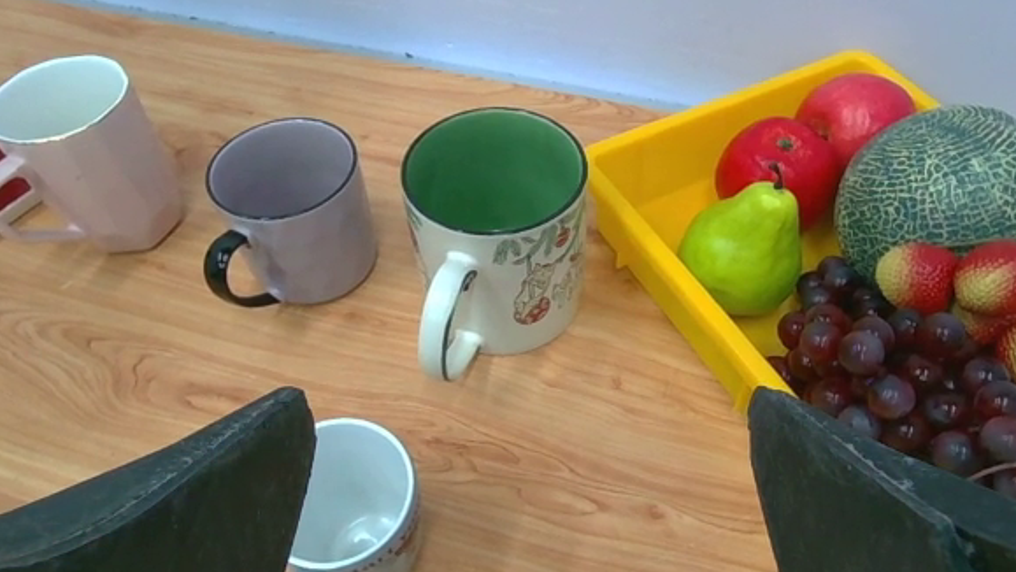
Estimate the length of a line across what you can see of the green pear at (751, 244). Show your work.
Actual size ~ 7.1 cm
Opposite edges: (716, 203), (792, 292)
Size in the image = sqrt((792 - 716)**2 + (292 - 203)**2) = 117 px
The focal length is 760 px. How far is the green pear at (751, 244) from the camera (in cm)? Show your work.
Distance = focal length * actual size / size in the image = 760 * 7.1 / 117 = 46.1 cm
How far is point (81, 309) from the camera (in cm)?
49.4
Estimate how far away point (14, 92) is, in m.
0.46
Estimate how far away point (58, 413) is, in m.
0.45
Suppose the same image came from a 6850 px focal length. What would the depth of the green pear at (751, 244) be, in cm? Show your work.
Distance = focal length * actual size / size in the image = 6850 * 7.1 / 117 = 415.7 cm
